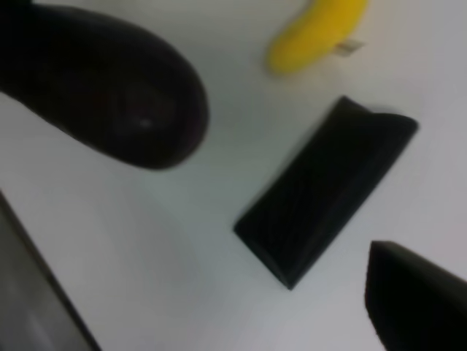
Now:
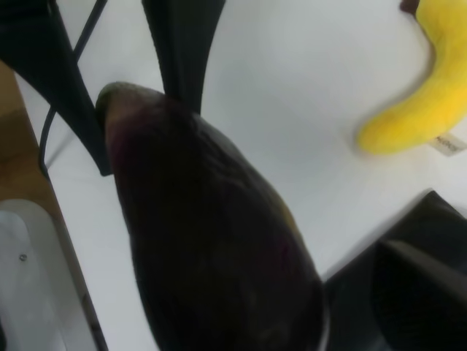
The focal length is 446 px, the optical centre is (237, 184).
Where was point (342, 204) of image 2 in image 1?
[265, 124]
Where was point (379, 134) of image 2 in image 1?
[285, 51]
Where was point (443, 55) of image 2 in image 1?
out of view
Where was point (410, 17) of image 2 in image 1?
out of view
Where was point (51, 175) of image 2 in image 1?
out of view
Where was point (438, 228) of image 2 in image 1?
[352, 126]
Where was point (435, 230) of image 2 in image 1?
[350, 129]
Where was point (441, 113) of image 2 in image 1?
[336, 20]
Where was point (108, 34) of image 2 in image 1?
out of view
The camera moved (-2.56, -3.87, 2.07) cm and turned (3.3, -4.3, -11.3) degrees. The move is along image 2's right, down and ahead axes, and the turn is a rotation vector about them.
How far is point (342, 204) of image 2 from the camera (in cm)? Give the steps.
In image 1: (265, 124)
Lens distortion: small
Corrected for the turn = (265, 124) rotated by (-3.3, 4.3, 11.3) degrees = (307, 159)
Disparity in y = 159 − 204 = -45 px
Pixels from centre = 159 − 184 = -25 px
Depth = (focal length × move down − pixels from centre × move ahead) / disparity = (446 × (-3.87) − (-25) × 2.07) / (-45) = (-1726.02 − (-51.75)) / (-45) = -1674.27 / (-45) = 37.2 cm
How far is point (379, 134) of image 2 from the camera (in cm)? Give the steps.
In image 1: (285, 51)
Lens distortion: small
Corrected for the turn = (285, 51) rotated by (-3.3, 4.3, 11.3) degrees = (341, 92)
Disparity in y = 92 − 134 = -42 px
Pixels from centre = 92 − 184 = -92 px
Depth = (focal length × move down − pixels from centre × move ahead) / disparity = (446 × (-3.87) − (-92) × 2.07) / (-42) = (-1726.02 − (-190.44)) / (-42) = -1535.58 / (-42) = 36.6 cm
